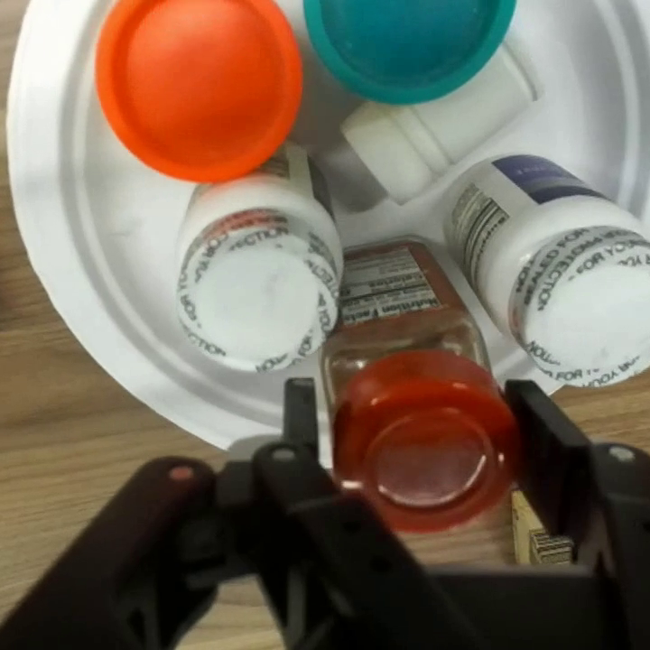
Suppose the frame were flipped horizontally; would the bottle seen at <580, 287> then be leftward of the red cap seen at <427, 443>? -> yes
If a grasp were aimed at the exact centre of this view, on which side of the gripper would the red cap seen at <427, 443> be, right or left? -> right
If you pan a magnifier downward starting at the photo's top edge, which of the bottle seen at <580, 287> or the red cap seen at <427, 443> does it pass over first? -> the bottle
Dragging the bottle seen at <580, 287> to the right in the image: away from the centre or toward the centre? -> away from the centre
